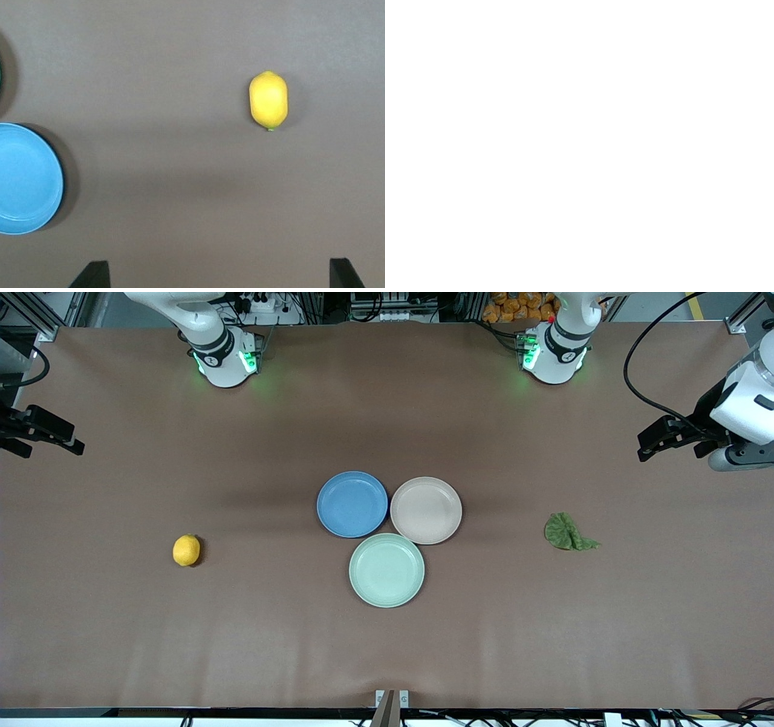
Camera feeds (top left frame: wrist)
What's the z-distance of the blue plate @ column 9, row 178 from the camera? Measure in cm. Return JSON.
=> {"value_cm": 64.8}
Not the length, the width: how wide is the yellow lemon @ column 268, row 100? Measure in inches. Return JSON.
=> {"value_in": 2.3}
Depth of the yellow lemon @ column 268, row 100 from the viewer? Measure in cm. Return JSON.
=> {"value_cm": 55.0}
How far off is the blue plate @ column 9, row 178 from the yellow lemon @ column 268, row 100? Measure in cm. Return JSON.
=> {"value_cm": 47.6}
